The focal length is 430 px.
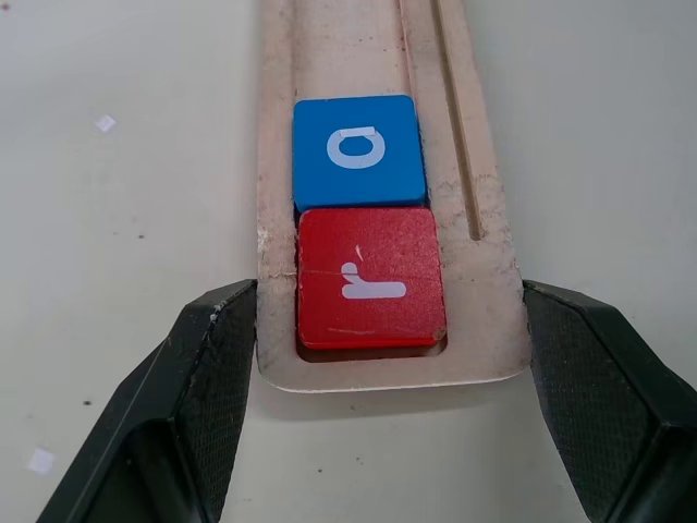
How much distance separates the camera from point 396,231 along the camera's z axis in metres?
0.098

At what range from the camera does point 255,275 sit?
0.109 metres

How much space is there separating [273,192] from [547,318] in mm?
69

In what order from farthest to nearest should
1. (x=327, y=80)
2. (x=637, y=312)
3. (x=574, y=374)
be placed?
1. (x=327, y=80)
2. (x=637, y=312)
3. (x=574, y=374)

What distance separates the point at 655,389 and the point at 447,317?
1.64 inches

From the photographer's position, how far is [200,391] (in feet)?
0.220

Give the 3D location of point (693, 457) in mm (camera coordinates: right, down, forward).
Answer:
(47, 26, 57)

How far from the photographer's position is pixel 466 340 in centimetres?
9.5

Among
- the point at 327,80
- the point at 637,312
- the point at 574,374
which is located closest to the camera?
the point at 574,374

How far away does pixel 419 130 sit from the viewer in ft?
0.369

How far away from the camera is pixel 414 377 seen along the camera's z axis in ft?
0.304

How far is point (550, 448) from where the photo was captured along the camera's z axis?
8.9 centimetres

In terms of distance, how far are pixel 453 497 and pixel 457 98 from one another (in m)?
0.097

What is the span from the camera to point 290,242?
10.2 cm

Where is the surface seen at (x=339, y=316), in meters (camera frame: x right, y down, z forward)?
(-0.002, 0.011, 0.092)

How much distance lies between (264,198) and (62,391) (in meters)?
0.067

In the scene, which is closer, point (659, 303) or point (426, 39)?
point (659, 303)

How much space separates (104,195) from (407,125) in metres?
0.085

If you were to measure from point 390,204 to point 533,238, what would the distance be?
0.121 ft

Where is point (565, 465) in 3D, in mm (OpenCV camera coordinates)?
(41, 38, 80)

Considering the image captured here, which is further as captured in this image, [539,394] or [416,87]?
[416,87]

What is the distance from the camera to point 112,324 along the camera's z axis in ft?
0.349

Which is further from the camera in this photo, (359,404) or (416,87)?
(416,87)
